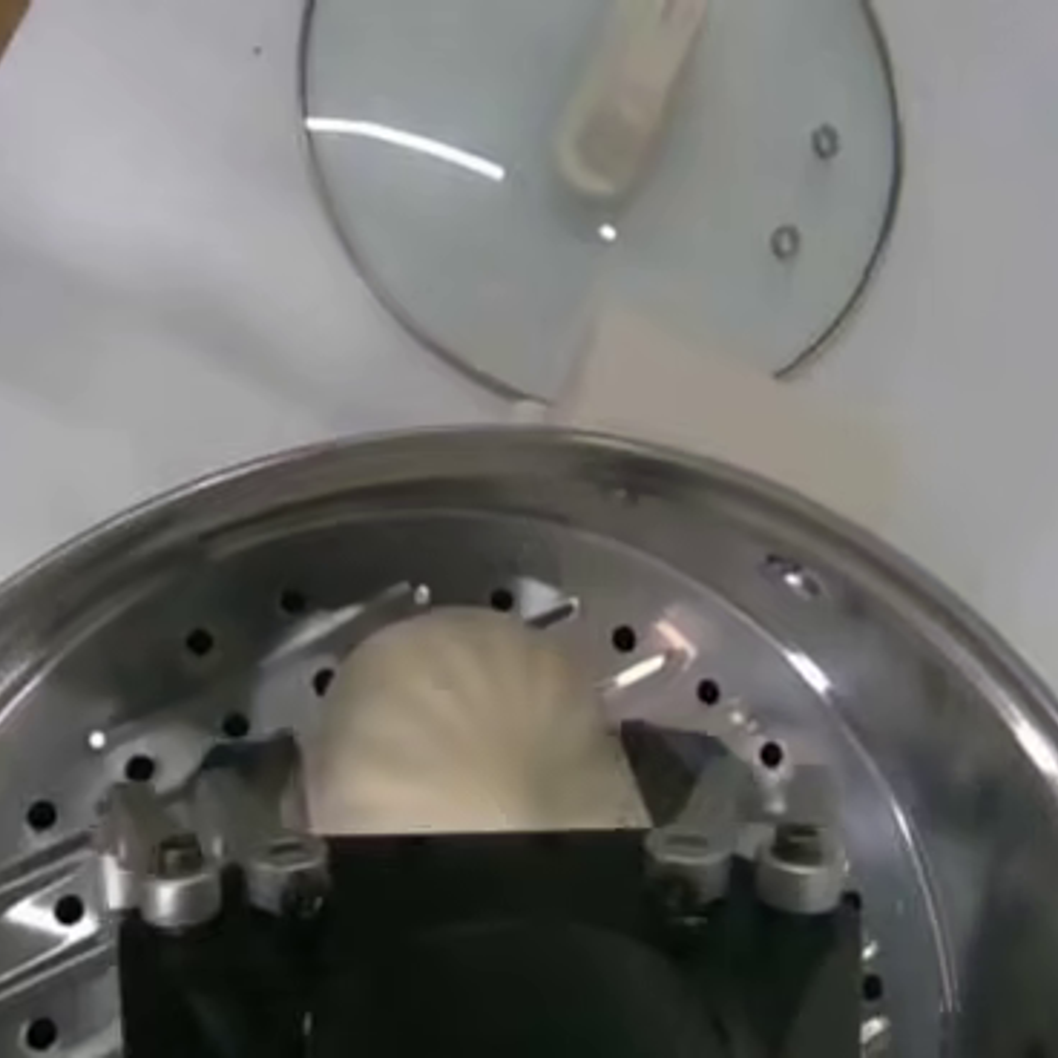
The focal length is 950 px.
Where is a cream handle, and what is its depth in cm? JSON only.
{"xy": [628, 87], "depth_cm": 38.9}
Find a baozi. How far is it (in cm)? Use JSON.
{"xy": [461, 705], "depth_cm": 22.6}
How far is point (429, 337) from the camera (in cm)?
40.3
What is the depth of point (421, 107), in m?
0.412
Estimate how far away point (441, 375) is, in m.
0.403
